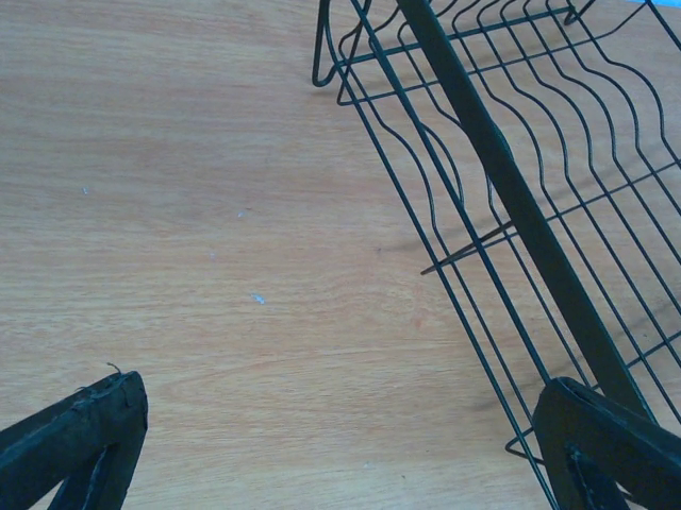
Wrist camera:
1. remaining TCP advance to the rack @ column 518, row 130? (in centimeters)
29.9
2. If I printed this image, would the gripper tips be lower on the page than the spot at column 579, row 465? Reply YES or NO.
NO
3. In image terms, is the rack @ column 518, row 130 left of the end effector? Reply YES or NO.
NO
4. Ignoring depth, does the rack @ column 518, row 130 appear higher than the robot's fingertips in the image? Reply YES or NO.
YES
